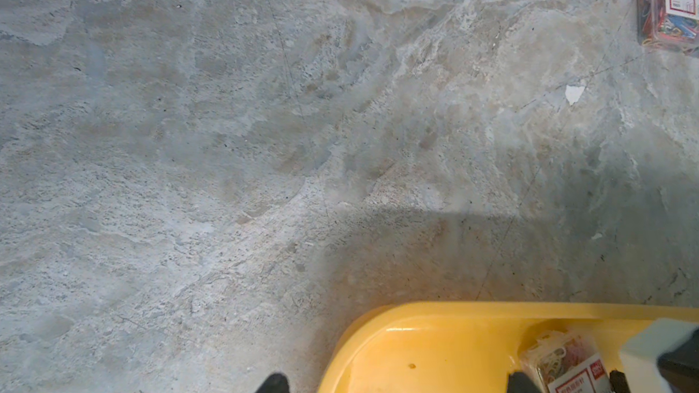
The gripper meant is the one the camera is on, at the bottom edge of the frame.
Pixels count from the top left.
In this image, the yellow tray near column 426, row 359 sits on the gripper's right.
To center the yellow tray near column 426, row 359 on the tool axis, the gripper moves 0.020 m right and 0.118 m down.
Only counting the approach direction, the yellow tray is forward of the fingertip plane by 0.102 m.
